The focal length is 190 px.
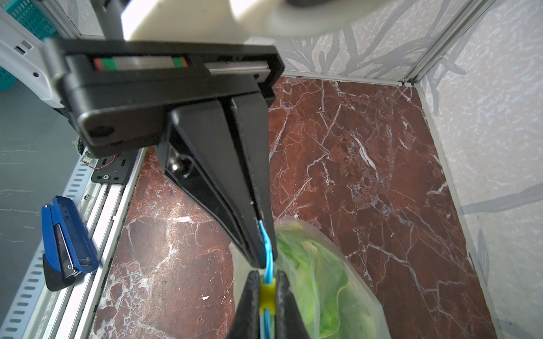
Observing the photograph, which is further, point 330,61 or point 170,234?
point 330,61

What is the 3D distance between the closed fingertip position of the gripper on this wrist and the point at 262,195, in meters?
0.04

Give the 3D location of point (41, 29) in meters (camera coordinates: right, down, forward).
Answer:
(-0.577, -0.340, 0.489)

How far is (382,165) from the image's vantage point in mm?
453

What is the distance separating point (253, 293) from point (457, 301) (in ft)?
1.63

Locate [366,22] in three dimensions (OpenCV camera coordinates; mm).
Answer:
(260, -356, 487)

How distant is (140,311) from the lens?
0.33 metres

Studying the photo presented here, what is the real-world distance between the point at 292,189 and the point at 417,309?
0.30 meters

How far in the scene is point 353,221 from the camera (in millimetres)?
401

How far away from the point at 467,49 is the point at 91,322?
0.94 meters

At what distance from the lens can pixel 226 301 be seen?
0.34 metres

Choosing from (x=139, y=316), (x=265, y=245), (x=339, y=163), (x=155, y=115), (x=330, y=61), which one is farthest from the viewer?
(x=330, y=61)

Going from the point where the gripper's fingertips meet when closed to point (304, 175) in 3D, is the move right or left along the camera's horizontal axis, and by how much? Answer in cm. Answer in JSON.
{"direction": "right", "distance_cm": 8.9}

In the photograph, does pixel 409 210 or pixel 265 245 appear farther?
pixel 409 210

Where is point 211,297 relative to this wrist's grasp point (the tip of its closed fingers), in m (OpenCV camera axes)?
(-0.097, 0.158, 0.243)

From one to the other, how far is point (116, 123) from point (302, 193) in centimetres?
38.1

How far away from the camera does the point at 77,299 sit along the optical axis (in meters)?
0.33

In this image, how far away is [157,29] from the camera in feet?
0.23

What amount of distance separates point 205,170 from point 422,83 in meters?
0.74

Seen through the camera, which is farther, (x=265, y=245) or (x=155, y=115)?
(x=265, y=245)

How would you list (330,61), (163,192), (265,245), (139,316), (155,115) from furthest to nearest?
(330,61)
(163,192)
(139,316)
(265,245)
(155,115)

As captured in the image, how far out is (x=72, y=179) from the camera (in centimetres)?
40.0

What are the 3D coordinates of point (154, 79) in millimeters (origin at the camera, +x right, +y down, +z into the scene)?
(-41, -31, 70)

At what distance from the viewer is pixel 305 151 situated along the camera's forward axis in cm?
45.7

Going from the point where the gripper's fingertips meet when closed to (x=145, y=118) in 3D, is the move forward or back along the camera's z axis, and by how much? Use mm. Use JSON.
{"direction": "back", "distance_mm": 24}

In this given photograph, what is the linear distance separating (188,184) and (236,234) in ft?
0.13

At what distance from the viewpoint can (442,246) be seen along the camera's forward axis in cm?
39.2
